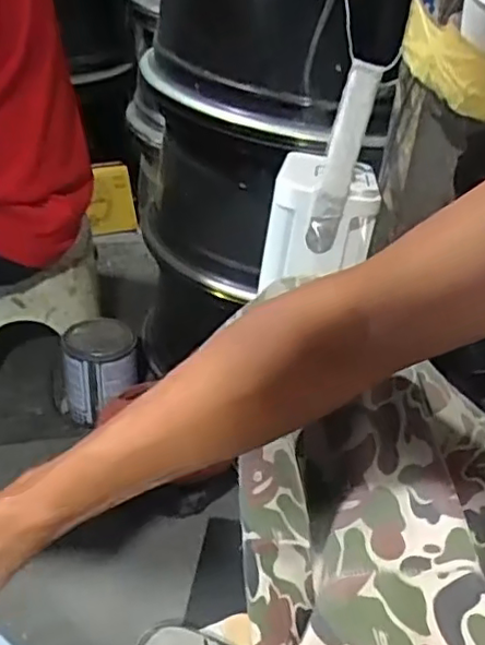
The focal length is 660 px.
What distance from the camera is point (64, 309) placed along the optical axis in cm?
101.7

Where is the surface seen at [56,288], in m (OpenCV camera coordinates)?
(-0.274, -0.047, 0.997)

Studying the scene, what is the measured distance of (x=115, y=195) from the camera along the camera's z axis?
155.9cm

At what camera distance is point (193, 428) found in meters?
0.399

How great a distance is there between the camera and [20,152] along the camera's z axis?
2.699ft

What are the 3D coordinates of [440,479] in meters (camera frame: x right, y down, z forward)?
(0.131, 0.104, 0.421)

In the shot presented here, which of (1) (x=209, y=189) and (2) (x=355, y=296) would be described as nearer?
(2) (x=355, y=296)

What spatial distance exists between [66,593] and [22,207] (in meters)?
0.466

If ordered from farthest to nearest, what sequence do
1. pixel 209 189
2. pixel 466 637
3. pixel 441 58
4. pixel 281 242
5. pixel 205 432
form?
pixel 209 189 > pixel 281 242 > pixel 441 58 > pixel 205 432 > pixel 466 637

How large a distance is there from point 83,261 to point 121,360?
16.9 cm

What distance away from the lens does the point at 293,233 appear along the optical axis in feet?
2.033

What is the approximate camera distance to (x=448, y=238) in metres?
0.338

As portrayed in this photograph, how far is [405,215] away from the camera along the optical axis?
2.153 feet

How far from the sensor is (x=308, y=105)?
812mm

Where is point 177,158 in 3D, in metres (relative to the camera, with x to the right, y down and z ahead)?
(-0.086, -0.218, 0.918)

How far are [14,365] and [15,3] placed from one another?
582mm

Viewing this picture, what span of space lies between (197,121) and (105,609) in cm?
61.2

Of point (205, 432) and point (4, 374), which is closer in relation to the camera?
point (205, 432)

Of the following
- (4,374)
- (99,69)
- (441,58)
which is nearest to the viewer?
(441,58)

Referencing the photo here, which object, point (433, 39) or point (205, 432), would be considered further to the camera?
point (433, 39)

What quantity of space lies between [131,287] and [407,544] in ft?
3.745

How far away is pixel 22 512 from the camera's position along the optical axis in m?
0.385

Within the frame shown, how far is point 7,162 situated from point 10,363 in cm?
40.0
